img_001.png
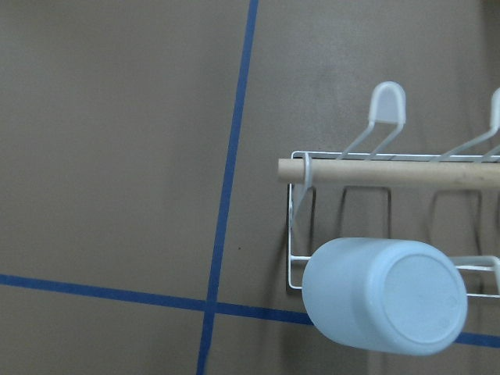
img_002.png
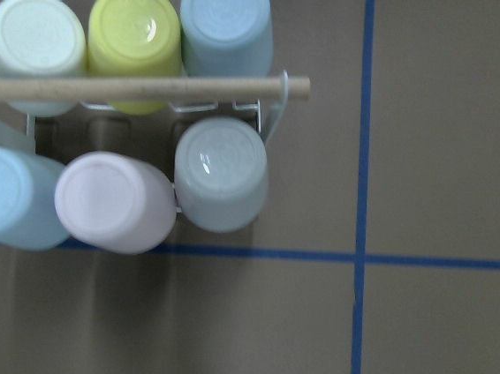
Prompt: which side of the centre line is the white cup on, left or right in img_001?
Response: Right.

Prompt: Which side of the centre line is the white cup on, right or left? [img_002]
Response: Left.

